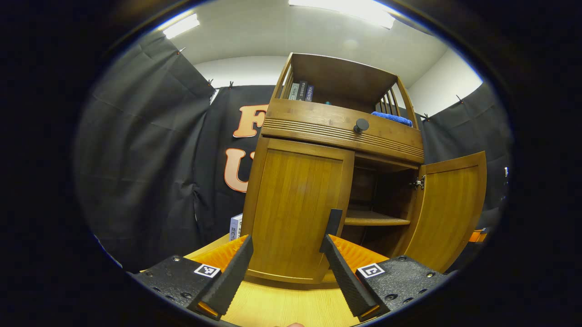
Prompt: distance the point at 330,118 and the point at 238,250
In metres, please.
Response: about 0.427 metres

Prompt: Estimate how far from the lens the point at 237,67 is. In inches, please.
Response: about 57.9 inches

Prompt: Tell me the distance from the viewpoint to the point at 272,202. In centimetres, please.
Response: about 37.9 centimetres

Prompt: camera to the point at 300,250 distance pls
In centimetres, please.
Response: about 36.2 centimetres

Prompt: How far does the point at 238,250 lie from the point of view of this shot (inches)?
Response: about 4.3 inches

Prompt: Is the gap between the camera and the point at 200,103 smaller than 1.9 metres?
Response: yes

